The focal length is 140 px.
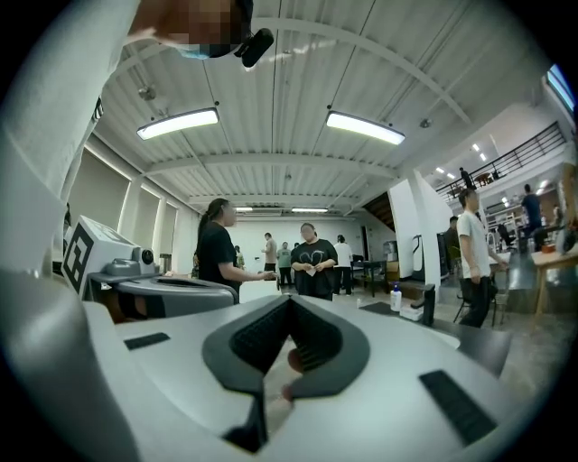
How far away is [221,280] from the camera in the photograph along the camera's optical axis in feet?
2.23

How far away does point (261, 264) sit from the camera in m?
3.65

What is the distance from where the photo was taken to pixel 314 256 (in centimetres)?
135.7

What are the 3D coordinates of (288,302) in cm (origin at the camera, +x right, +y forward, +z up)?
(-0.1, 9.7, -6.0)

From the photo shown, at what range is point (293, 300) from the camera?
0.314ft

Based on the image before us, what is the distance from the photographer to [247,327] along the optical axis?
0.06m

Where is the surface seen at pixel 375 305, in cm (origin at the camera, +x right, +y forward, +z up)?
(51.5, 67.5, -48.4)

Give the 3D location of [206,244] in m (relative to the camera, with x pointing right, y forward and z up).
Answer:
(-0.456, 0.667, -0.104)

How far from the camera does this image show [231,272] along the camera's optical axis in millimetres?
670

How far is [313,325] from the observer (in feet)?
0.24

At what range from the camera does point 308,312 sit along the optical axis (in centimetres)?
8.0

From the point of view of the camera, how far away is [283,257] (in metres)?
3.40
